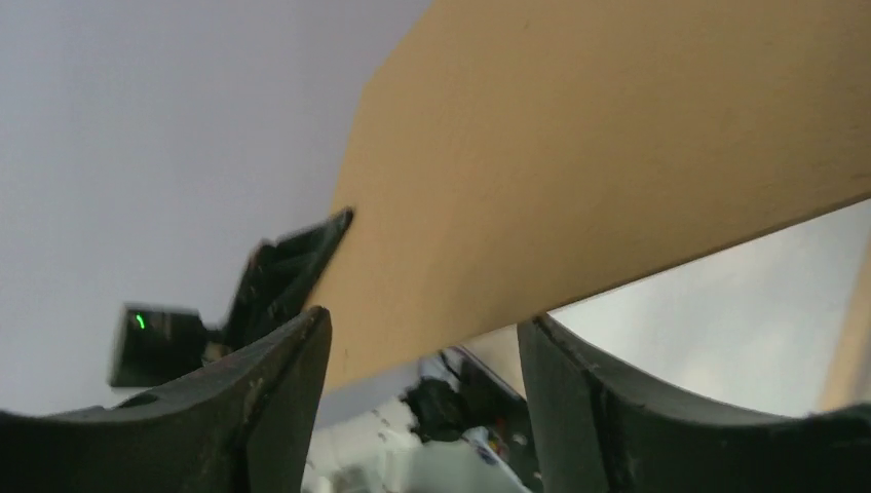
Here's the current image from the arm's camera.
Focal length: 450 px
Would the gripper have to move left or right to meet the board at pixel (616, 155)?
1. right
2. left
1. right
How far past the fingertips, in the pointing direction, is the board at pixel (616, 155)?
1. 4.1 centimeters
2. 2.4 centimeters
3. 1.4 centimeters
2. 2.4 centimeters
